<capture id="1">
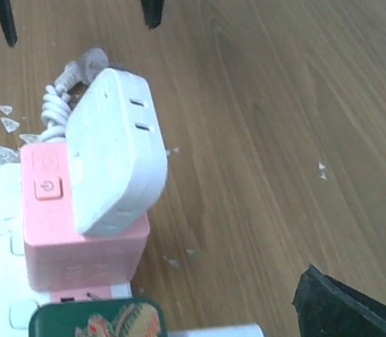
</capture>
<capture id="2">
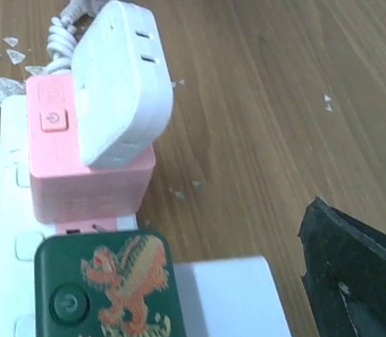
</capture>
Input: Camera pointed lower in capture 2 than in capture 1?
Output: Yes.
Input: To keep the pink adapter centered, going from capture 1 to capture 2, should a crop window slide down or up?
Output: Up.
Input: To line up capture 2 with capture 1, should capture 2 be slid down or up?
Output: Down.
